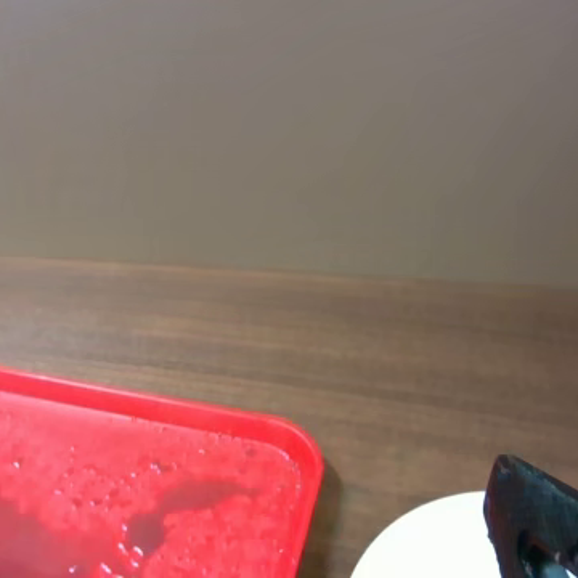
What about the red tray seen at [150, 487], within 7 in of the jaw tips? nope
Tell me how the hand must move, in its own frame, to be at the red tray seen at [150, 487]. left 2.2 in, down 7.3 in and forward 7.1 in
